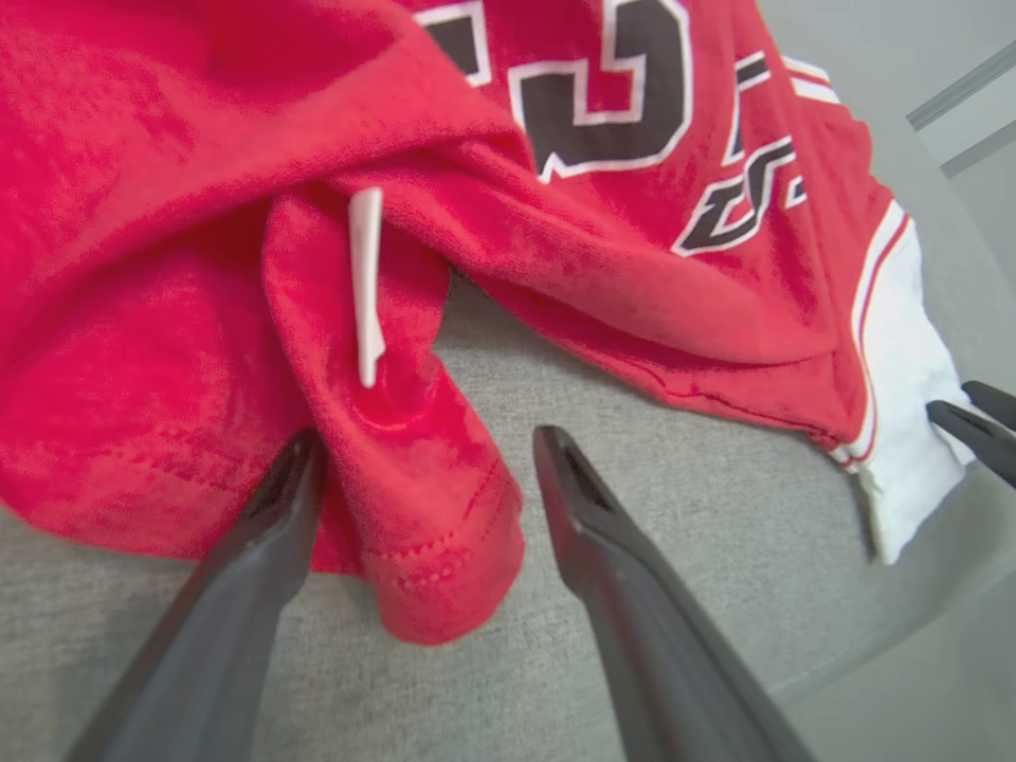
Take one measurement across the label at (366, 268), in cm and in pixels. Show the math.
Real size ≈ 3.5 cm
Edge pixels: (365, 190), (368, 387)
Apparent size = √((368 - 365)² + (387 - 190)²) = 197 px
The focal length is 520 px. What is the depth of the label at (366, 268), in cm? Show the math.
Distance from the camera = focal length × real size / apparent size = 520 × 3.5 / 197 = 9.2 cm
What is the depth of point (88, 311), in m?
0.088
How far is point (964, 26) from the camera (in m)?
0.786
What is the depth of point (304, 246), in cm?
8.9
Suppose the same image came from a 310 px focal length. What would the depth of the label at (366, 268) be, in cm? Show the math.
Distance from the camera = focal length × real size / apparent size = 310 × 3.5 / 197 = 5.5 cm
